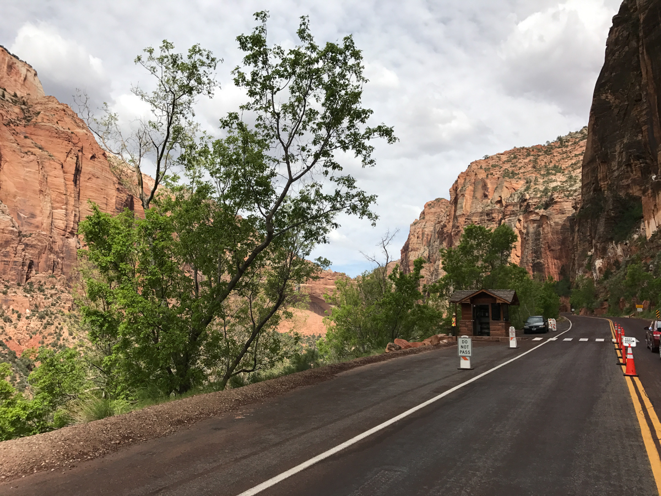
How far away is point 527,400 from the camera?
843 centimetres

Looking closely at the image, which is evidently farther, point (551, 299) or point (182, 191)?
point (551, 299)

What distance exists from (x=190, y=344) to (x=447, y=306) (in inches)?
1360

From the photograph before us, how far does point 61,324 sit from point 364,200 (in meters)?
56.1

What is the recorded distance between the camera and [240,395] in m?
8.87

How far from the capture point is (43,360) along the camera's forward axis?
1410 centimetres

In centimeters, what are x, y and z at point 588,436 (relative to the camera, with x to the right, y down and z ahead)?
(393, 287, 594)

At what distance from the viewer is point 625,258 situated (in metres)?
71.1

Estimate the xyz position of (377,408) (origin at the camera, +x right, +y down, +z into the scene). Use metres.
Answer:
(0.92, 3.16, 7.67)

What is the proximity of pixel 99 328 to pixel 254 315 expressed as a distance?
7.31m

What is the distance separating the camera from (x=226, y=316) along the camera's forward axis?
16.2 meters

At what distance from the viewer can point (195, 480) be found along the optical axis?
14.1ft

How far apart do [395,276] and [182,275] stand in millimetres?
15291

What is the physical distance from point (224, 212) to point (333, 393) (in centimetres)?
848

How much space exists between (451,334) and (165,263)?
2362cm

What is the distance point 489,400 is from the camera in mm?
8359

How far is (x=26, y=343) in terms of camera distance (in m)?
51.7

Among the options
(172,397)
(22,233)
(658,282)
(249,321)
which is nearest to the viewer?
(172,397)

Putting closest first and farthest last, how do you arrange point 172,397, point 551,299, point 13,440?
point 13,440 < point 172,397 < point 551,299

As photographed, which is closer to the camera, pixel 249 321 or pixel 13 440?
pixel 13 440

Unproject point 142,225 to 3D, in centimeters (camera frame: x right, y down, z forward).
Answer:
(-631, -77, 1305)

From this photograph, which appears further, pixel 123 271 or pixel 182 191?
pixel 182 191

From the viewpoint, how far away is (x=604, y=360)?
50.1ft
